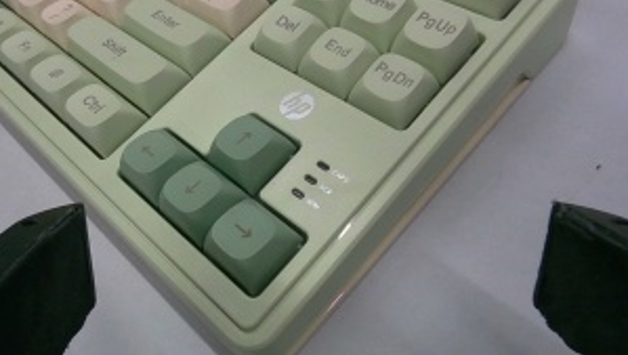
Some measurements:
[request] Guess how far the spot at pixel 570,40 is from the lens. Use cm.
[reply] 16.8 centimetres
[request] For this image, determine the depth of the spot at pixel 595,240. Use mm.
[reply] 77 millimetres
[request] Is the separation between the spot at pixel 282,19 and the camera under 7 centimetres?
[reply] no
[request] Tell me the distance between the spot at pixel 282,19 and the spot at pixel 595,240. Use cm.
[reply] 10.1 centimetres
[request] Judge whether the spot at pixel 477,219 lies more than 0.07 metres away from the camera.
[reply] yes
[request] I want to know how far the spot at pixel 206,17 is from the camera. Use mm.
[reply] 150 millimetres
